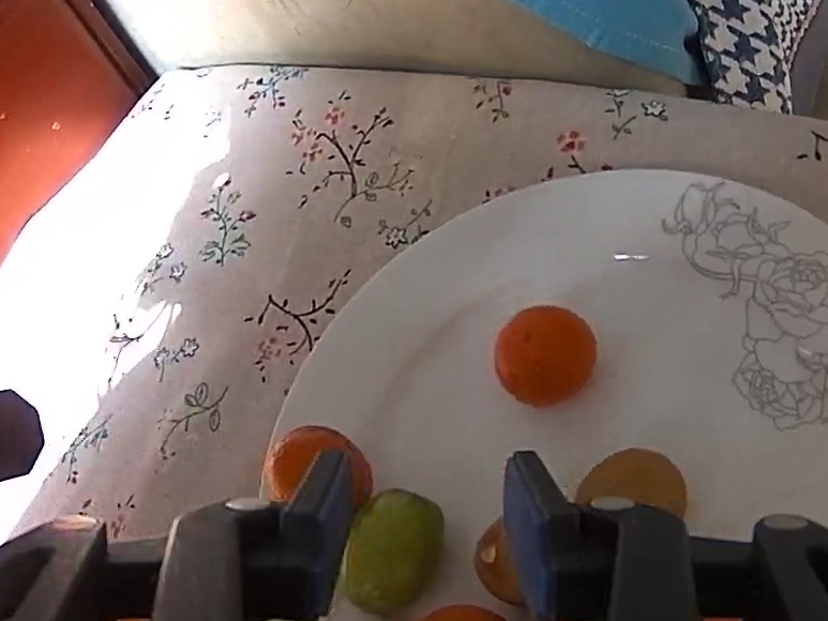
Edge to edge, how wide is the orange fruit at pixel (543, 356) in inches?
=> 1.2 in
